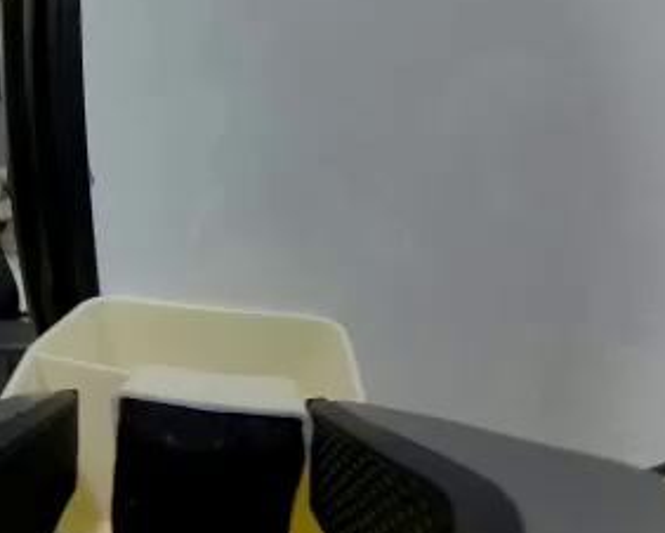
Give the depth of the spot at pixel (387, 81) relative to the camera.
0.141m
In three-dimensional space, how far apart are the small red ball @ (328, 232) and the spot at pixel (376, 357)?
The camera can't see the small red ball from here.
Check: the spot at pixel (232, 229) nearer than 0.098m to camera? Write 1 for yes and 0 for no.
0
